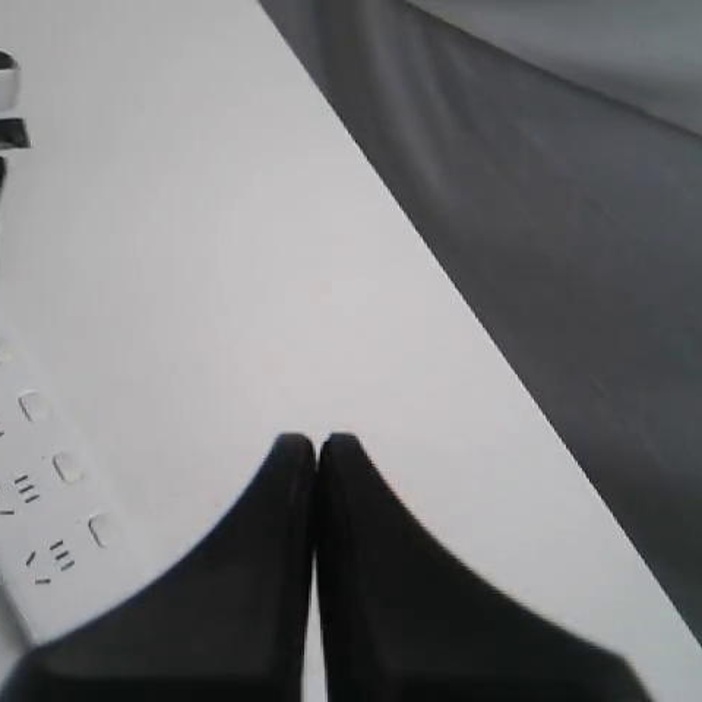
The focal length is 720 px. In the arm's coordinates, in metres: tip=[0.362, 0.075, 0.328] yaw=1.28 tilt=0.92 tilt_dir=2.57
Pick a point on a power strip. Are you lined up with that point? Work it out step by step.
Power strip: at (43, 512)
Going straight down, the gripper lands at: (79, 670)
Offset right in the image ≈ -0.036 m
Offset up in the image ≈ 0.077 m
Image right, in the arm's axes = (cos(yaw), sin(yaw)) = (cos(1.28), sin(1.28)) = (0.287, 0.958)
Image up, in the arm's axes = (-sin(yaw), cos(yaw)) = (-0.958, 0.287)
Move = offset right × image right + offset up × image up = -0.036 × (0.287, 0.958) + 0.077 × (-0.958, 0.287) = (-0.084, -0.012) m
Goal = tip + move = (0.362, 0.075) + (-0.084, -0.012) = (0.278, 0.063) m
Distance to move = √((-0.084)² + (-0.012)²) = 0.085 m
Lined up (within 0.02 m)? 0.085 ≥ 0.02, so no
